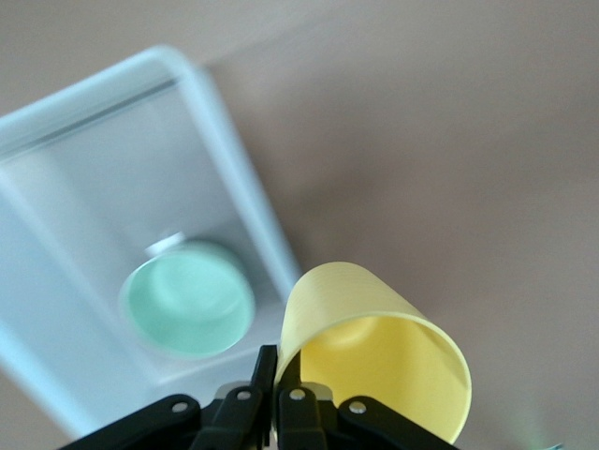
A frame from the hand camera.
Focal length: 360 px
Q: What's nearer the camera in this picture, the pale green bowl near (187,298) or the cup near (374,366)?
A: cup
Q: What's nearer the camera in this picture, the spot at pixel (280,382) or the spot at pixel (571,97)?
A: spot at pixel (280,382)
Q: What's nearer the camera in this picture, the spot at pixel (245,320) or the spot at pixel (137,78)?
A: spot at pixel (137,78)
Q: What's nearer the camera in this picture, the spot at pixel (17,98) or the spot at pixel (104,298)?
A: spot at pixel (17,98)
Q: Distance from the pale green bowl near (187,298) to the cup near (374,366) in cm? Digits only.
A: 25.3
